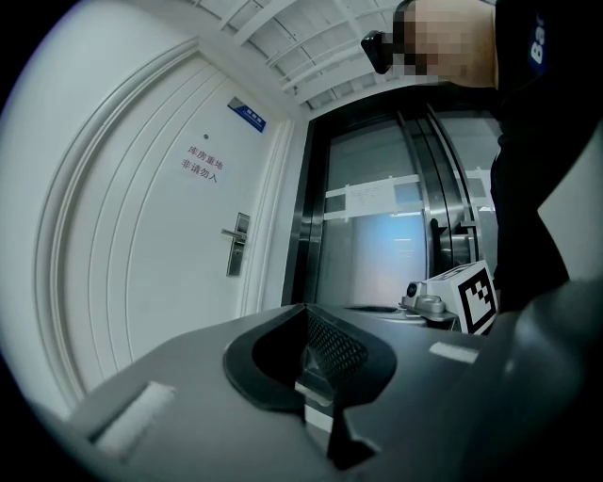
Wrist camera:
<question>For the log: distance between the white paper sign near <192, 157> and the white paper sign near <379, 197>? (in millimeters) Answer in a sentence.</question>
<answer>The white paper sign near <192, 157> and the white paper sign near <379, 197> sit about 1054 mm from each other.</answer>
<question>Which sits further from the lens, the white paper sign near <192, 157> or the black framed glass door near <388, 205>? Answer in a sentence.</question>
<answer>Measured from the camera, the farther of the black framed glass door near <388, 205> and the white paper sign near <192, 157> is the black framed glass door.</answer>
